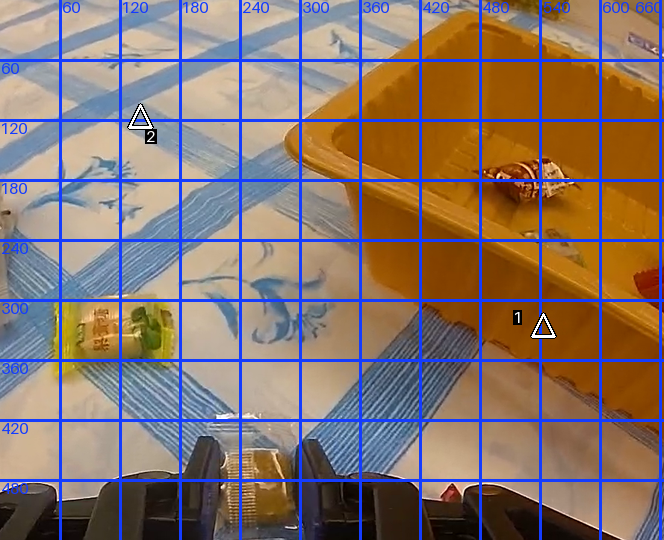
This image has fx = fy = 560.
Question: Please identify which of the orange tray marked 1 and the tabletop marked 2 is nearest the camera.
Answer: The orange tray is closer.

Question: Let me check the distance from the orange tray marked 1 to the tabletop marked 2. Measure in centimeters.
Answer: Around 24.9 cm.

